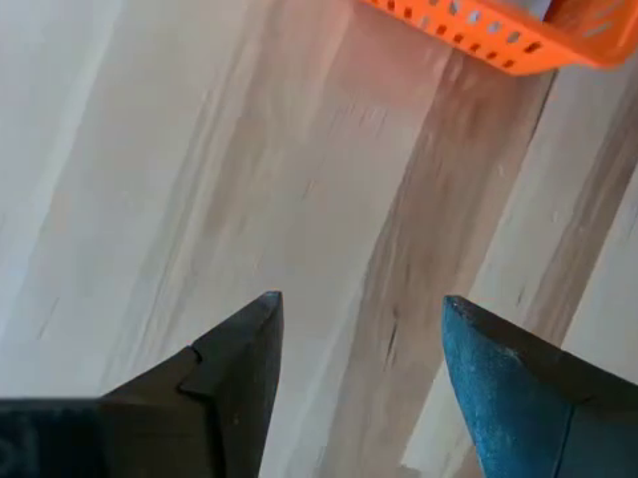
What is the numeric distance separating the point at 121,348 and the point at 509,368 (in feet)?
0.54

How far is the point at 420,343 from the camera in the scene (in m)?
0.18

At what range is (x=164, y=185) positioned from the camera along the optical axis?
0.601 feet

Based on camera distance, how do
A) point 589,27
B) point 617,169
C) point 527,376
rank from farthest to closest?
point 617,169
point 589,27
point 527,376

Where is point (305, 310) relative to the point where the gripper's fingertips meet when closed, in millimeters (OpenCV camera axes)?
(-19, 10, 73)

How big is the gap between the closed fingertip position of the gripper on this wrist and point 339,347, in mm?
77

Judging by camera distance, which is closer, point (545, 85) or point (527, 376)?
point (527, 376)

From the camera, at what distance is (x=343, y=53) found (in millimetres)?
179

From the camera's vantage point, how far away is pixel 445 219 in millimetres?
178

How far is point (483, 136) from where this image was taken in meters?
0.18

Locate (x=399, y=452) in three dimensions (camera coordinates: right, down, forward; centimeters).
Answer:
(3.4, 9.1, 18.2)

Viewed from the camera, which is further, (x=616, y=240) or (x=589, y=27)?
(x=616, y=240)

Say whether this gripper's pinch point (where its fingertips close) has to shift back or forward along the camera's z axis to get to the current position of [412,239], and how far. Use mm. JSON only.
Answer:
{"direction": "forward", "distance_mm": 70}

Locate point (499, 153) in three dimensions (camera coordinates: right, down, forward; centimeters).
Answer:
(7.5, -3.6, 17.7)

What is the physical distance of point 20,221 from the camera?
0.610 feet

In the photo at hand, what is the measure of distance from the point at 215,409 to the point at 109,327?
0.14 metres

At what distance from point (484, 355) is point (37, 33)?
212 millimetres

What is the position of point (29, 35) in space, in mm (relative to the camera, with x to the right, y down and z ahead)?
(-122, -86, 184)

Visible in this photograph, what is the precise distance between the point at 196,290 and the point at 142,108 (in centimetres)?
8.0

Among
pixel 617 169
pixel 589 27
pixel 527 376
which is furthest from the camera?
pixel 617 169

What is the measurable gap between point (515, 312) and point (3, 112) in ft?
0.76

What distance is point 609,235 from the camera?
175mm

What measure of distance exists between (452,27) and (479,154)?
0.05 metres

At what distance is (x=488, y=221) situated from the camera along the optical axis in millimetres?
178

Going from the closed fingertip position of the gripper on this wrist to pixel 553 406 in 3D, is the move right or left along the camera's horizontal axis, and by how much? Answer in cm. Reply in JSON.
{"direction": "right", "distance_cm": 2.2}

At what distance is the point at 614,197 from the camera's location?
17.5 cm

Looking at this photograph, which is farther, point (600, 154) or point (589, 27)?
point (600, 154)
